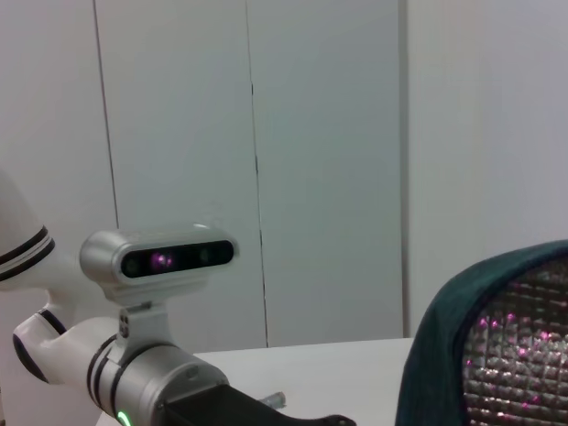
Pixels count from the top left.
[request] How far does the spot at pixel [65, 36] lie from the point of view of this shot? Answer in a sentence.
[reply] Along the camera's viewing axis, the spot at pixel [65, 36] is 1.21 m out.
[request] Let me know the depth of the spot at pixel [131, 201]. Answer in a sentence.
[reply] The spot at pixel [131, 201] appears at a camera distance of 1.26 m.
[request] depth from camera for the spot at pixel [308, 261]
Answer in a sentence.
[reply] The depth at the spot at pixel [308, 261] is 1.29 m.
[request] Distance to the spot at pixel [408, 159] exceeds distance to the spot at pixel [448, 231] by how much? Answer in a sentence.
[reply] Relative to the camera, the spot at pixel [408, 159] is deeper than the spot at pixel [448, 231] by 0.19 m.
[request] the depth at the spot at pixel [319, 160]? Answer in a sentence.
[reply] Looking through the camera, the spot at pixel [319, 160] is about 1.25 m away.
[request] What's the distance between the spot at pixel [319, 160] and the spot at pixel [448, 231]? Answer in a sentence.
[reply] The real-world distance between the spot at pixel [319, 160] and the spot at pixel [448, 231] is approximately 0.35 m.
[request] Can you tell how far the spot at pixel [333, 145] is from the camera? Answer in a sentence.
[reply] From where the picture was taken, the spot at pixel [333, 145] is about 1.25 m away.
